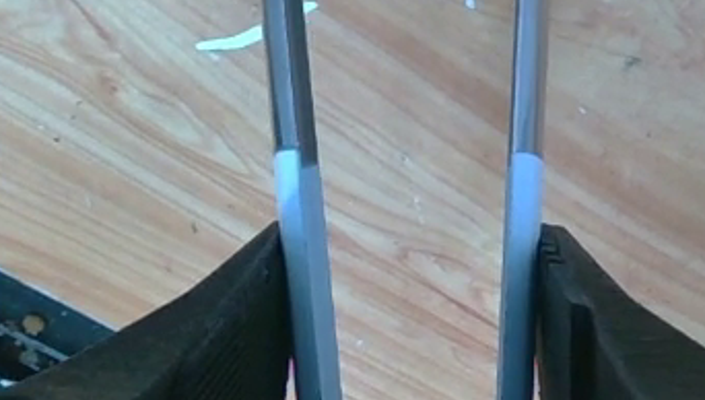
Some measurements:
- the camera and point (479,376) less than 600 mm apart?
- Yep
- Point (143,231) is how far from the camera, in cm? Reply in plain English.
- In this image, the depth of point (143,231) is roughly 26.5 cm.
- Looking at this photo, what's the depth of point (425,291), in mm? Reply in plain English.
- From the lens, point (425,291) is about 260 mm away.
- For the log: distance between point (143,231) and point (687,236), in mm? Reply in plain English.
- The direct distance between point (143,231) and point (687,236) works out to 154 mm.
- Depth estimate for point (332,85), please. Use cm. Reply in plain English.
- The distance from the camera to point (332,85) is 23.3 cm.
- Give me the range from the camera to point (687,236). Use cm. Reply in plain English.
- Seen from the camera, point (687,236) lies at a depth of 23.8 cm.
